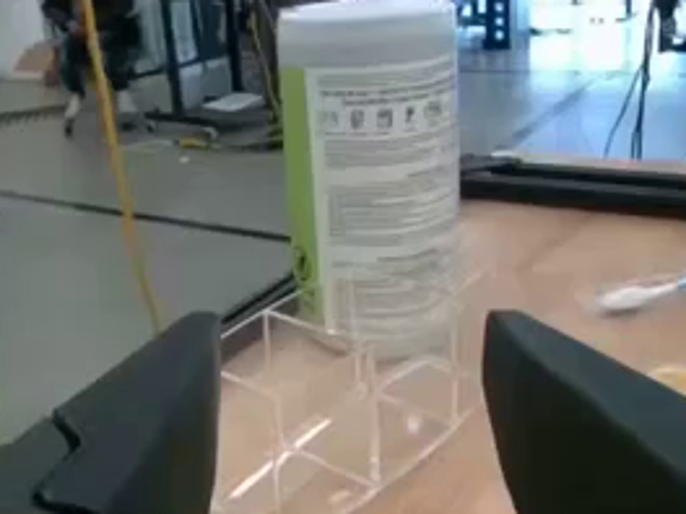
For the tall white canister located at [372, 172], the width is 3.9 inches.
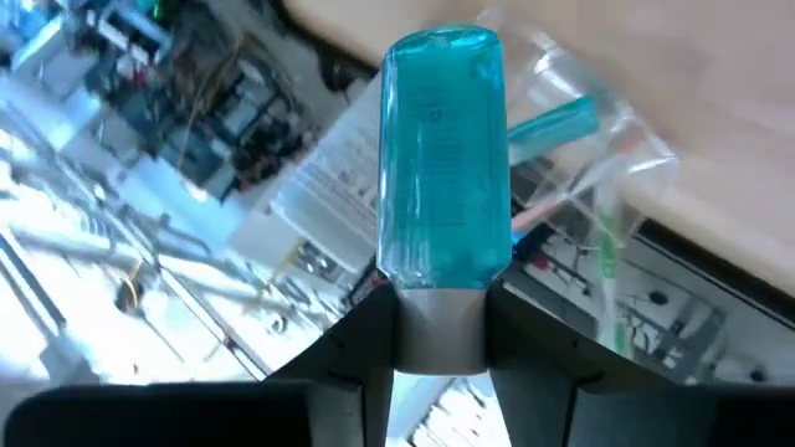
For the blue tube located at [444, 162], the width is 1.3 inches.
